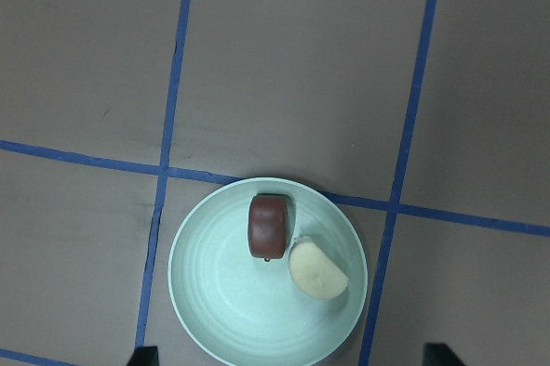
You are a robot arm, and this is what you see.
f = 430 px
Of the plate located at (225, 302) and the cream bun located at (318, 268), the object with the smaller distance to the gripper's fingertips is the cream bun.
To get the brown bun located at (269, 225) to the position of the cream bun located at (318, 268), move it in camera terms 47 millimeters to the right, 42 millimeters down and 0 millimeters forward.
